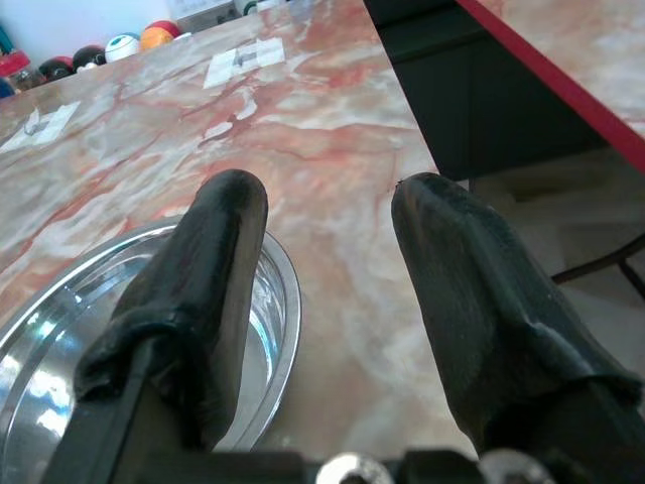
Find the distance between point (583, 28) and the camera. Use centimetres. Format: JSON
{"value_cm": 31.1}
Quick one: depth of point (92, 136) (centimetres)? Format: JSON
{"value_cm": 47.7}
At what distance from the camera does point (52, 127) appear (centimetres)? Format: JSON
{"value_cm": 54.4}
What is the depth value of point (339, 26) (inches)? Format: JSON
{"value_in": 20.1}
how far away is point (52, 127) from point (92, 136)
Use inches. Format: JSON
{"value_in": 4.6}
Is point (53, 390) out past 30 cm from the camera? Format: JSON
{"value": false}
